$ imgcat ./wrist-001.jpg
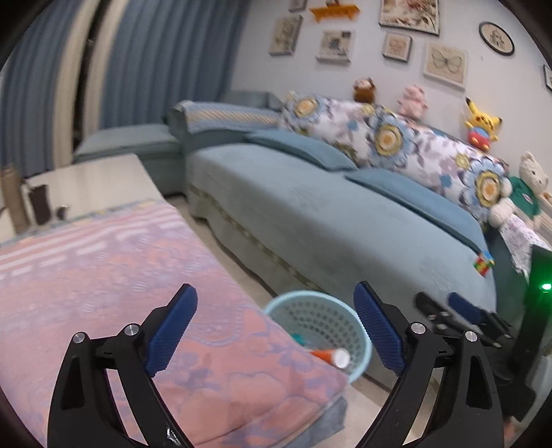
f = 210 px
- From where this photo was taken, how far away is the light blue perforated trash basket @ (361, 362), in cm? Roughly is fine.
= 37
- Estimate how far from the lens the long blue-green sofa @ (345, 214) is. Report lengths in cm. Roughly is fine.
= 60
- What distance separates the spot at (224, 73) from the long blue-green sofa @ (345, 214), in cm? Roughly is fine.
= 242
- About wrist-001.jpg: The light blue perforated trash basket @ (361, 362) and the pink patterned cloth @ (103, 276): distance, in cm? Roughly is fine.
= 53
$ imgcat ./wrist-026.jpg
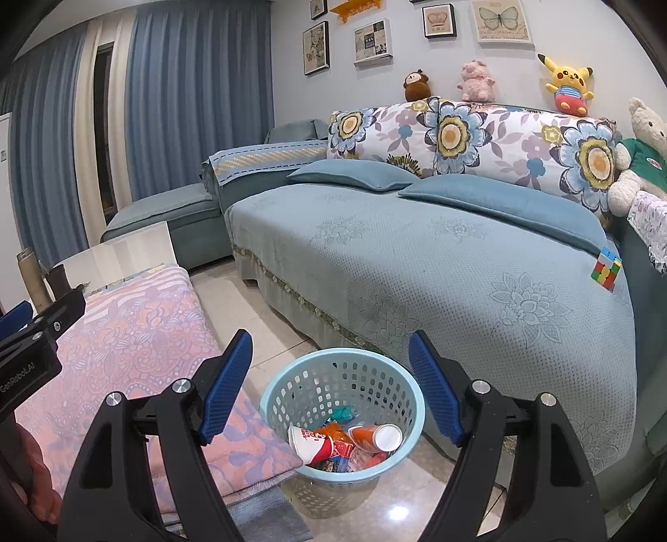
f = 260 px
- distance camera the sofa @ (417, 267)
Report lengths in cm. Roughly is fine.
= 45
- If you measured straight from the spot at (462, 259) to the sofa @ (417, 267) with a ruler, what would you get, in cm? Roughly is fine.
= 9
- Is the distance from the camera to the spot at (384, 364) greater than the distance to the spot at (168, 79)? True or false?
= false
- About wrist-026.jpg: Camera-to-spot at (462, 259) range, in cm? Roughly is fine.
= 44
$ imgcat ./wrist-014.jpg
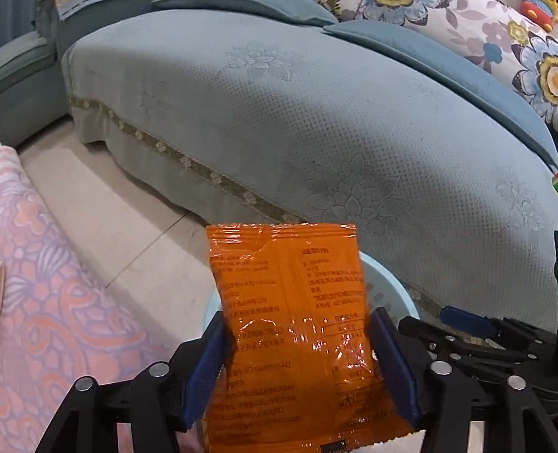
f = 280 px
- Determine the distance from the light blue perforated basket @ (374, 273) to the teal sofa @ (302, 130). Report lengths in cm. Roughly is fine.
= 22
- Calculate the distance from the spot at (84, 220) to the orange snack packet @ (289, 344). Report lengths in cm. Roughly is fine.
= 76
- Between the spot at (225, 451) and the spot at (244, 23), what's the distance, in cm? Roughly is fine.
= 72
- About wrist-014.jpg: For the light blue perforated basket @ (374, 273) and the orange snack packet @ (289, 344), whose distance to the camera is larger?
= light blue perforated basket
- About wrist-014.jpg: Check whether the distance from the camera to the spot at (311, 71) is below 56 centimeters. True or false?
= true
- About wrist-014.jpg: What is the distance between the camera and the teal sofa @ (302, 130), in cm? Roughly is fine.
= 35
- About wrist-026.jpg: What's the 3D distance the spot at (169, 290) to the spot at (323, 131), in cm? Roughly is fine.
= 169
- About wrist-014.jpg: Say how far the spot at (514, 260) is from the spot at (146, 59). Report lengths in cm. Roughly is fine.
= 70
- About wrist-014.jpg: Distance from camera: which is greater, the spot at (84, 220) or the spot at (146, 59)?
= spot at (84, 220)
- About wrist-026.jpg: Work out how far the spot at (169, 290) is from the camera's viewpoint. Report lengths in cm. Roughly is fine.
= 43
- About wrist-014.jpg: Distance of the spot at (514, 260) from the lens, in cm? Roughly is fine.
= 27
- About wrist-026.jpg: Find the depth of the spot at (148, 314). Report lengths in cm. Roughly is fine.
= 36
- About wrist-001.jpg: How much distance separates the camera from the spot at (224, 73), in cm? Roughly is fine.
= 199
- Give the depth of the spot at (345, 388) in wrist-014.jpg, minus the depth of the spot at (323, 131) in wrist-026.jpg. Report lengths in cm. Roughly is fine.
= -162
